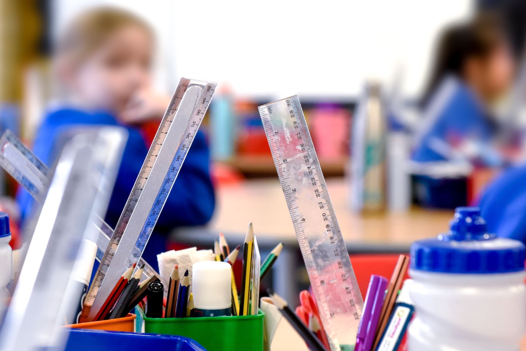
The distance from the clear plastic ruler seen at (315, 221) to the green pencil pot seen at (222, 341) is 5 inches.
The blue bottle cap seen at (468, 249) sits 38 inches from the camera.
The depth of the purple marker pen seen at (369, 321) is 43 inches.
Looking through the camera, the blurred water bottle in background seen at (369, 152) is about 112 inches away.
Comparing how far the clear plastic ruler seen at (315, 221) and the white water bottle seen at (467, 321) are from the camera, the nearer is the white water bottle.
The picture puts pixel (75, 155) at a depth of 33 inches.
